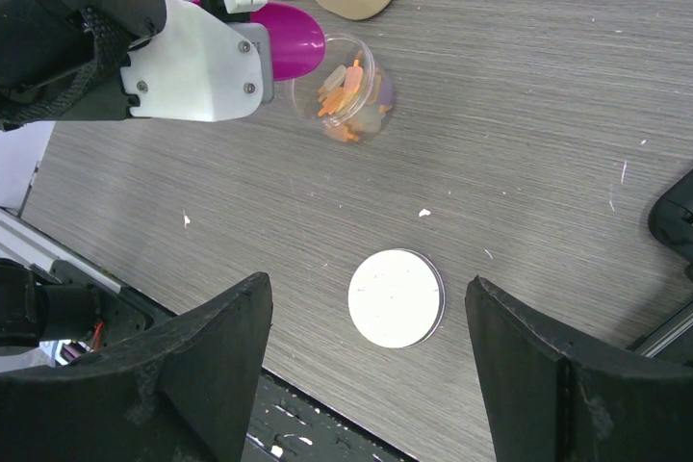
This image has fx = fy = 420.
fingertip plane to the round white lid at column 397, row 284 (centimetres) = 11
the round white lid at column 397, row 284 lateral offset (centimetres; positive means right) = 2
